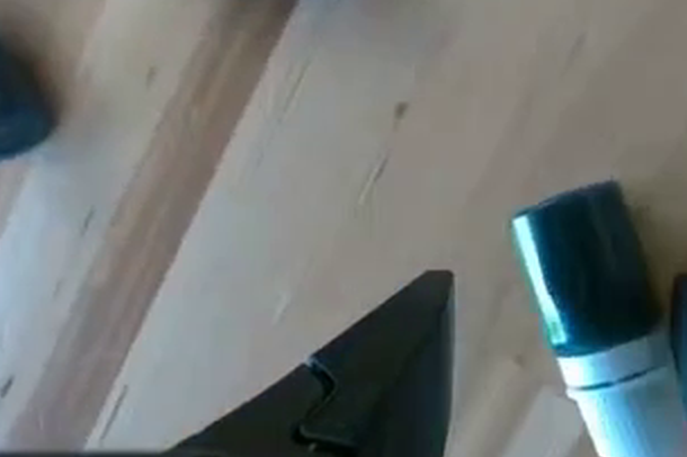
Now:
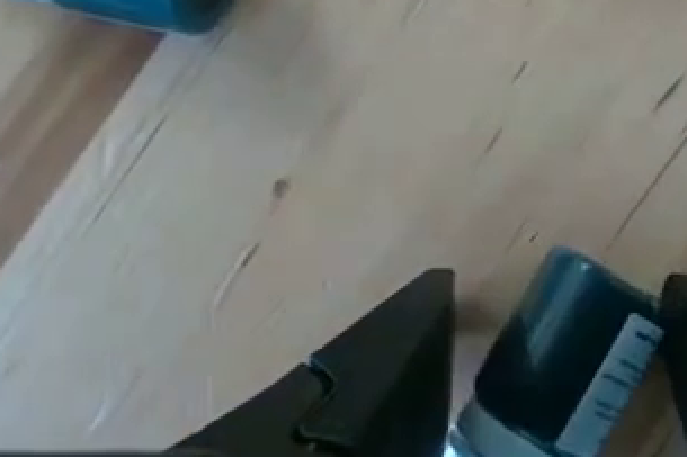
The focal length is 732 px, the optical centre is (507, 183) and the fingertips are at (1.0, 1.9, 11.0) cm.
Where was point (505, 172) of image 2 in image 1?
[589, 75]
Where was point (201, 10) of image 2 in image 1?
out of view
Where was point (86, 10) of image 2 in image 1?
out of view
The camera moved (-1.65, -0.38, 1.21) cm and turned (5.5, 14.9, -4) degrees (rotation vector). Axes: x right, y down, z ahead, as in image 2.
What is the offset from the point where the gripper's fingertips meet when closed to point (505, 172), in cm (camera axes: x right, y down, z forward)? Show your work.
In image 1: (589, 75)
Lens distortion: small
Without the rotation = (589, 75) rotated by (-5.5, -14.9, 4) degrees = (403, 145)
Disparity in x = 403 − 505 = -102 px
Pixels from centre = 403 − 507 = -104 px
Depth = (focal length × move right − pixels from centre × move ahead) ÷ disparity = (732 × (-1.65) − (-104) × 1.21) ÷ (-102) = (-1207.8 − (-125.84)) ÷ (-102) = -1081.96 ÷ (-102) = 10.6 cm
Right of the camera = (x − centre x) × depth ÷ focal length = (505 − 507) × 10.6 ÷ 732 = 0.0 cm
Down from the camera = (y − centre y) × depth ÷ focal length = (172 − 183) × 10.6 ÷ 732 = -0.2 cm
Offset = (right, down, depth) − fingertips = (0.0, -0.2, 10.6) − (1.0, 1.9, 11.0) = (-1.0, -2.1, -0.4) cm
Is that point where the fingertips would close? no
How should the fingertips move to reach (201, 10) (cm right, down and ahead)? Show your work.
In image 1: out of view, so can't triangulate
Depth ≈ 10.1 cm
Right of the camera = (x − centre x) × depth ÷ focal length = (201 − 507) × 10.1 ÷ 732 = -4.2 cm
Down from the camera = (y − centre y) × depth ÷ focal length = (10 − 183) × 10.1 ÷ 732 = -2.4 cm
Offset = (right, down, depth) − fingertips = (-4.2, -2.4, 10.1) − (1.0, 1.9, 11.0) = (-5.2, -4.3, -0.9) cm
Is that point where the fingertips would close? no
